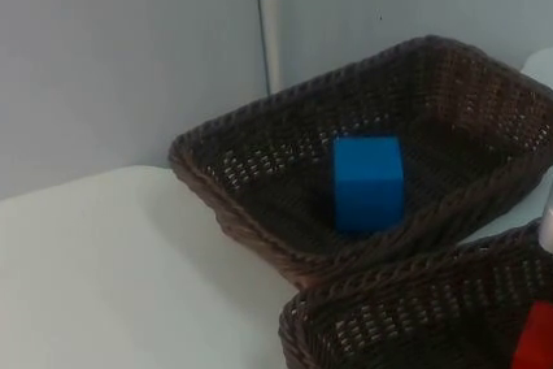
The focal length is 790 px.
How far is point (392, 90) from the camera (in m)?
0.69
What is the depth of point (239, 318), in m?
0.57
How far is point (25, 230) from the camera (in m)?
0.62
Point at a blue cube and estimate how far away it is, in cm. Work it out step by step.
Location: (370, 198)
Edge pixels: (334, 185), (403, 185)
Span in the image = 403 - 334 = 69 px
Actual span: about 4.9 cm
Depth = focal length * actual span / span in the image = 790 * 4.9 / 69 = 56.1 cm
